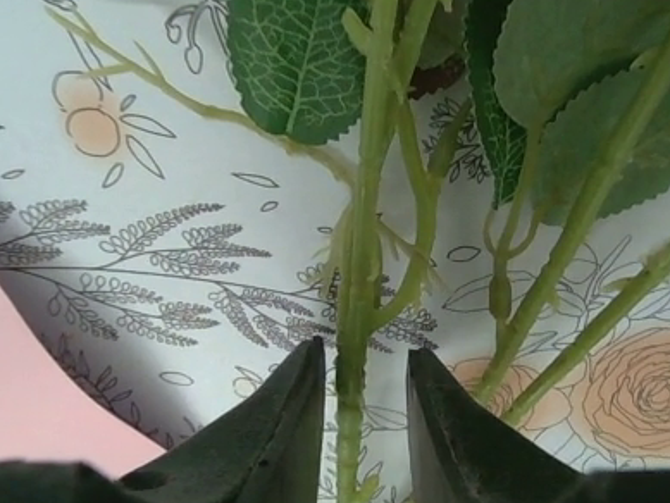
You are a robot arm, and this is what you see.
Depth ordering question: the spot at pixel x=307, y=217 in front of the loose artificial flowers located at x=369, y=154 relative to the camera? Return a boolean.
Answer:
false
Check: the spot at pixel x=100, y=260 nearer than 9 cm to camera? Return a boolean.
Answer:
false
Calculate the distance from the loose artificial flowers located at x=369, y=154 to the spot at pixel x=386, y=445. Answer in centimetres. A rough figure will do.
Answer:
I'd say 8 cm.
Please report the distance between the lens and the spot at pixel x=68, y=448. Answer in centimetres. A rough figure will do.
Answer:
Its depth is about 17 cm.
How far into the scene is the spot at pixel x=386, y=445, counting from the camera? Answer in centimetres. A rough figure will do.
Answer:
It's roughly 17 cm from the lens.
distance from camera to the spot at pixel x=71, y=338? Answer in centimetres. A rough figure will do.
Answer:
Estimated at 16 cm.
